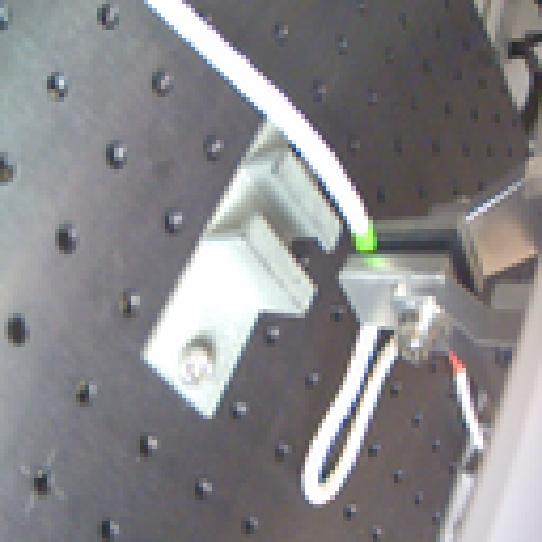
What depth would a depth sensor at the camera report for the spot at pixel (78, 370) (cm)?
12.4
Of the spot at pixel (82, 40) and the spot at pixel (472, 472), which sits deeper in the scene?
spot at pixel (472, 472)
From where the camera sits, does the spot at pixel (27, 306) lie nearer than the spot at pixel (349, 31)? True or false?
true
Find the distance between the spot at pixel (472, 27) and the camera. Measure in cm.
26.6
